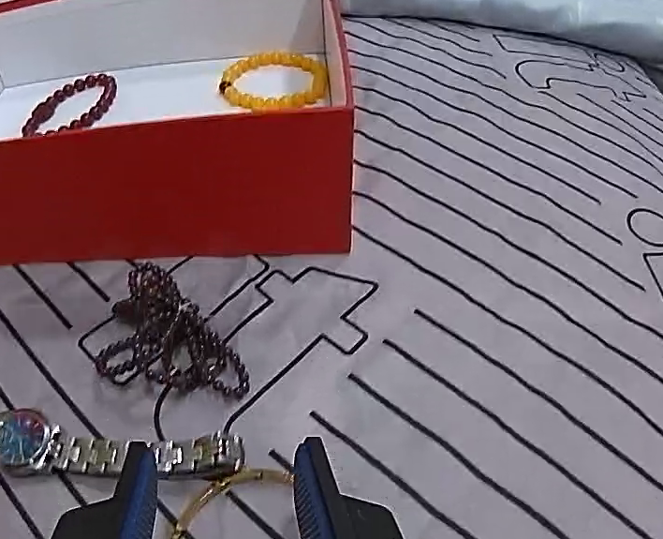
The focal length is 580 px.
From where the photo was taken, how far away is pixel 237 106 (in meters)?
0.306

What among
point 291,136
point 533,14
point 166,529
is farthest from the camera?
point 533,14

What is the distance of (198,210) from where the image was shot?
0.210m

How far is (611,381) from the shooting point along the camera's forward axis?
19.1 cm

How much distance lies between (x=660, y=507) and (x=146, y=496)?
0.161m

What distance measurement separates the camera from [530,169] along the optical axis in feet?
0.889

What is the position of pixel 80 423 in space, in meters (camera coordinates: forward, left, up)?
(0.179, 0.085, -0.052)

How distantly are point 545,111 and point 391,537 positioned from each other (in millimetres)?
281

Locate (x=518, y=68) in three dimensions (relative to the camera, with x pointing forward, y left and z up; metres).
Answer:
(0.343, -0.122, 0.127)

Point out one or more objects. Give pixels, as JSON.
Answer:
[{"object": "silver watch", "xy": [121, 450]}]

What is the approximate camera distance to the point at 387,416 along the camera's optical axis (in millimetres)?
183

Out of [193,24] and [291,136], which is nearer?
[291,136]

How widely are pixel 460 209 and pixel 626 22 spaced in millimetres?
258

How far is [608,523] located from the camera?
0.156 meters

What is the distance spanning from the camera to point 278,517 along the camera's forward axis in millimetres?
161

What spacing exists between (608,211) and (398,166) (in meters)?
0.103

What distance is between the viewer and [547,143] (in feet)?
0.937

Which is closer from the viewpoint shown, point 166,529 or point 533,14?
point 166,529
